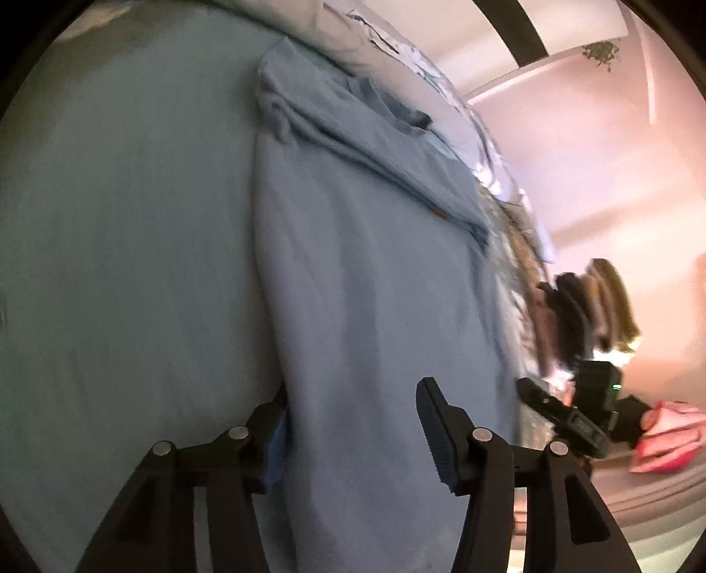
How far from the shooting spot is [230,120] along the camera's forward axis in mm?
135

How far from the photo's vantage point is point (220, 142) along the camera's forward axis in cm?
12.7

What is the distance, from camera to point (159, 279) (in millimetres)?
91

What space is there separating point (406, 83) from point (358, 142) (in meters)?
0.273

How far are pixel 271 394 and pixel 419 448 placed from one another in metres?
0.105

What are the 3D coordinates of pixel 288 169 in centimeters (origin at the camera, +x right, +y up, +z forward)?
(-4.5, 9.1, 15.6)

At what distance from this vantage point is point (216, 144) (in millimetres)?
125

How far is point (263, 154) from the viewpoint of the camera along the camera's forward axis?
0.145 metres

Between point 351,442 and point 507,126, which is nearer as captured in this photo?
point 351,442

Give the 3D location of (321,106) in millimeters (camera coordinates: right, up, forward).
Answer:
(-33, 187, 199)

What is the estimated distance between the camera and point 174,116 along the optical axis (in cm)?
10.6

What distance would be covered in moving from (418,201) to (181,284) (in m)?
0.249

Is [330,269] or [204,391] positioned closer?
[204,391]

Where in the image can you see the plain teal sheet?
[124, 247]

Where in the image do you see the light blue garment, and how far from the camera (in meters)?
[366, 273], 0.173 meters

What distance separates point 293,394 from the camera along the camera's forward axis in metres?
0.108

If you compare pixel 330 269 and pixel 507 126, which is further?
pixel 507 126

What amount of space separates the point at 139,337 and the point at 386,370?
131 mm

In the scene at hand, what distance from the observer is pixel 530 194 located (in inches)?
81.78
